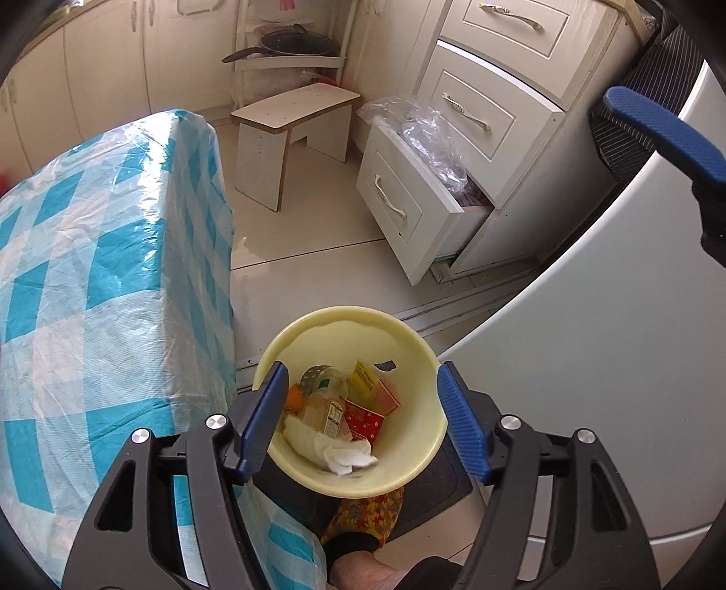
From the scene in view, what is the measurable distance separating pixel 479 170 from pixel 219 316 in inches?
18.91

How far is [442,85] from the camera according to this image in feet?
1.39

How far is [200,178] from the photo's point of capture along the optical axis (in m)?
0.32

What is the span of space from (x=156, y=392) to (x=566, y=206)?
711 millimetres

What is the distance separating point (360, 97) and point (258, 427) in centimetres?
90.2

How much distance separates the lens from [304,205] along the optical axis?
73.5 centimetres

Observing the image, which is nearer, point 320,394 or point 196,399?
point 196,399

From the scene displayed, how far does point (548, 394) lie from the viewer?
26.3cm

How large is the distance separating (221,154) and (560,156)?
97.0 centimetres

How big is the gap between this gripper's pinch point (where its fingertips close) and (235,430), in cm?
7.0

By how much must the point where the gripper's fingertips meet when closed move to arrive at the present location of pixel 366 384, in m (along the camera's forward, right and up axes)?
(0.304, 0.008, -0.107)

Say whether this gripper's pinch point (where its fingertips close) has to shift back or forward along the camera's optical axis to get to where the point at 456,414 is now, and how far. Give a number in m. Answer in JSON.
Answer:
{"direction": "back", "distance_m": 0.042}

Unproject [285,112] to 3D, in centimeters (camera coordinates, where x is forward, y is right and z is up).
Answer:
(53.9, -17.9, 43.0)

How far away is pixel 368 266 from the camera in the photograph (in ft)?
2.22

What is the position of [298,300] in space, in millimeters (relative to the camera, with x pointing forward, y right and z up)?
(594, -136, -10)

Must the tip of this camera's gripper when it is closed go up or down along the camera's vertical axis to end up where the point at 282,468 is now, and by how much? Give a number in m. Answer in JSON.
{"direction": "down", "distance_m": 0.126}

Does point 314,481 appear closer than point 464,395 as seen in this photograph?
No

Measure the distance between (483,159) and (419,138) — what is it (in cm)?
12.3

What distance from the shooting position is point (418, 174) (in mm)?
453

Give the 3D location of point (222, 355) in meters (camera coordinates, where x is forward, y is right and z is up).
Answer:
(0.292, -0.162, -0.069)

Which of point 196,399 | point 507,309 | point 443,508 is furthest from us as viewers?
point 443,508

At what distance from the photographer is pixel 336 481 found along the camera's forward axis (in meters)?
0.25

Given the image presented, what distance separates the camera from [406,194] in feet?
1.64

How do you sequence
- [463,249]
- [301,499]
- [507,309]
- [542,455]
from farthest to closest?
[463,249]
[301,499]
[507,309]
[542,455]

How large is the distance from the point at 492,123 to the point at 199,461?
523 millimetres

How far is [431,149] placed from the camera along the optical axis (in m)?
0.44

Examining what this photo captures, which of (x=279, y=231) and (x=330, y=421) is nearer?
(x=330, y=421)
